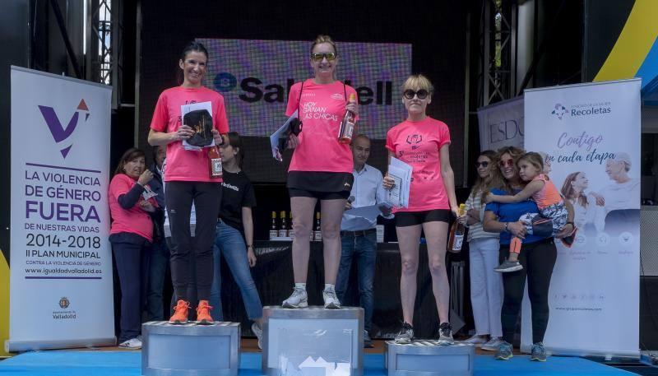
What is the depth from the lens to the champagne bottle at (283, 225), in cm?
706.6
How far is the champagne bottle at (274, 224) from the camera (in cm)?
703.9
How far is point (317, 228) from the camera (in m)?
7.320
